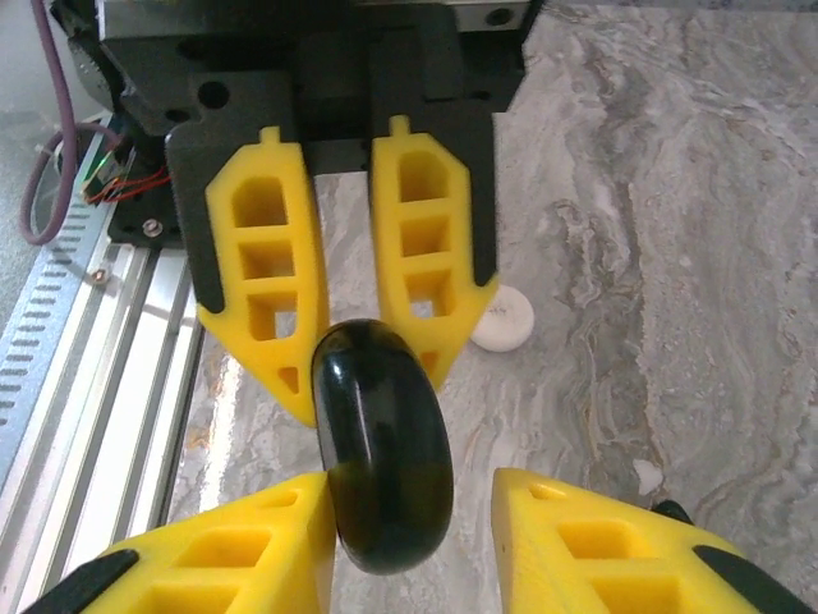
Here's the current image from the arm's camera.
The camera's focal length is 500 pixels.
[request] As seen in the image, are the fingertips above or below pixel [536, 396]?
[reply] Below.
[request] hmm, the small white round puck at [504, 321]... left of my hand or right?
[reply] Right.
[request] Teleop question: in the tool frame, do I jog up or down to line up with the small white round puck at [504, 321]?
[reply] Down.
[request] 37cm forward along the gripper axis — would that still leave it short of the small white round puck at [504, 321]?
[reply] no
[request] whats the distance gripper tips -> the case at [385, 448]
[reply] 0.018m.
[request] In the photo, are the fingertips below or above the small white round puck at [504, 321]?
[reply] Below.
